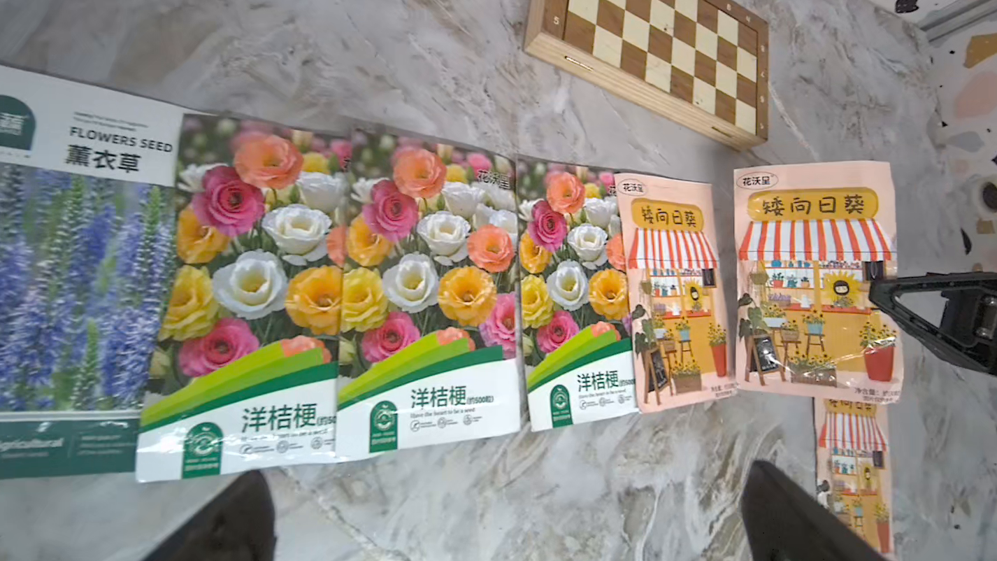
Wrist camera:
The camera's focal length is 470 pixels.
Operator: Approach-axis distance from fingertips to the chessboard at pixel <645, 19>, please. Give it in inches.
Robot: ~13.9 inches
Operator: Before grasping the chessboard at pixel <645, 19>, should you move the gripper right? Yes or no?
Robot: Yes
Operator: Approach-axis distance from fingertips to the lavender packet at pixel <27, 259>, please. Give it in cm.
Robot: ~12.3 centimeters
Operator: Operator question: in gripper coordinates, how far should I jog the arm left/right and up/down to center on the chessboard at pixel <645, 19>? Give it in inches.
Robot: Right: 4.3 inches, up: 2.1 inches
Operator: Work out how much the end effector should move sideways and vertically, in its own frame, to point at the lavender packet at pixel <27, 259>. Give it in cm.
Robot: Left: 22.1 centimeters, down: 2.2 centimeters
